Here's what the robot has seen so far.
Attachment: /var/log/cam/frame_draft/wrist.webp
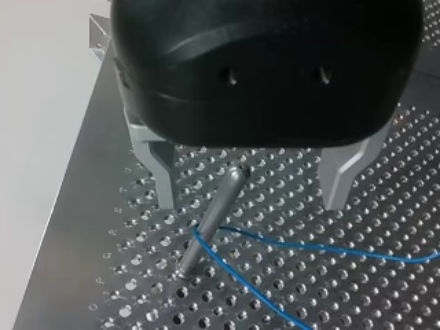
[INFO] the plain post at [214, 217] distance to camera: 24.3 centimeters
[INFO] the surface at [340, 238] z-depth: 39.0 centimeters
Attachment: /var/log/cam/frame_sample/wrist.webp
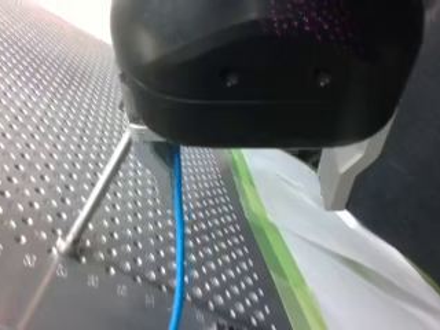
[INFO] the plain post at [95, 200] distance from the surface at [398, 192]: 70.0 centimeters
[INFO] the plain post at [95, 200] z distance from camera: 26.6 centimeters
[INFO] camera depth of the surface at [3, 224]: 26.4 centimeters
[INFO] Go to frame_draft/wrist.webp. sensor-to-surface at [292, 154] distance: 42.9 centimeters
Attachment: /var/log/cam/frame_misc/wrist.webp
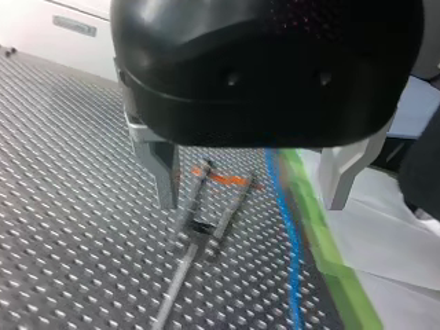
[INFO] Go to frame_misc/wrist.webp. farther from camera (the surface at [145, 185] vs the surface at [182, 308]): The surface at [145, 185]
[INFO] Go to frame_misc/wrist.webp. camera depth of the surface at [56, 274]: 34.2 centimeters
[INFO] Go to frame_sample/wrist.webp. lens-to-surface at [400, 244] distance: 80.9 centimeters
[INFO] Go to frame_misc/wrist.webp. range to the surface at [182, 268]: 25.8 centimeters
